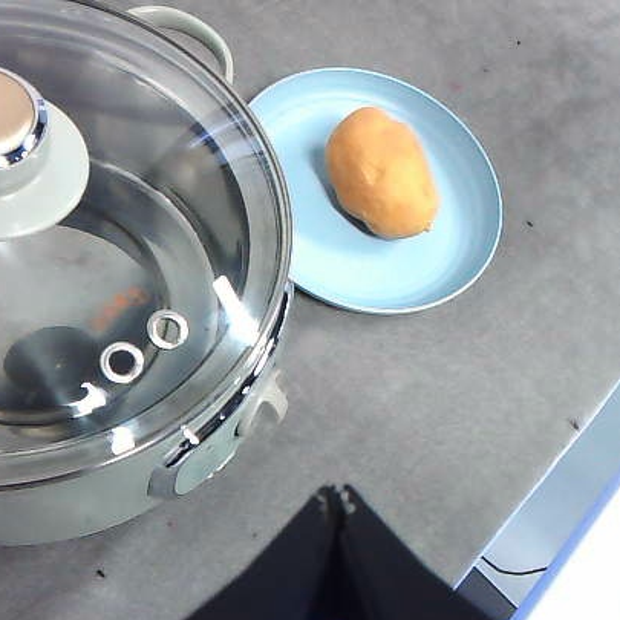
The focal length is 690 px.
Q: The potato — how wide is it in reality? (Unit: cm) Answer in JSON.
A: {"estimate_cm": 6.3}
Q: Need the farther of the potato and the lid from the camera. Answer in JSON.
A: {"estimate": "potato"}
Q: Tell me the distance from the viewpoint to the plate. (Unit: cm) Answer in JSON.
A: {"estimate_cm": 47.8}
